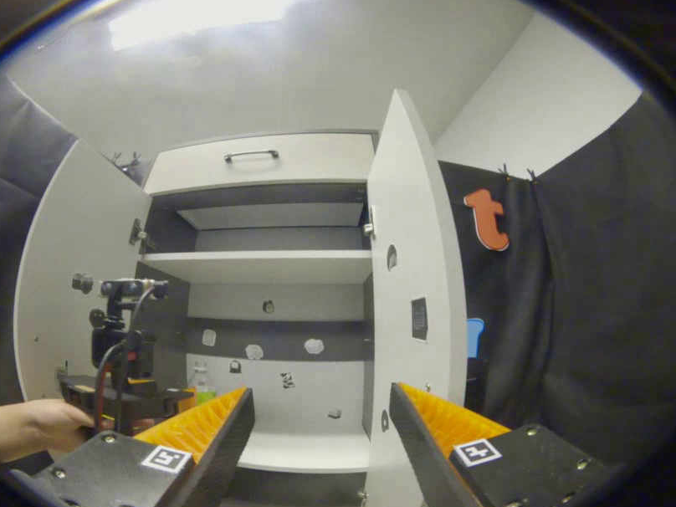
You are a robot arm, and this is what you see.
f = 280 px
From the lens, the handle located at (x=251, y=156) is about fifty-one centimetres away.
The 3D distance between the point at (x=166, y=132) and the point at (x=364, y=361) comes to two hundred fifty-one centimetres.
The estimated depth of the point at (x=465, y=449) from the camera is six centimetres.
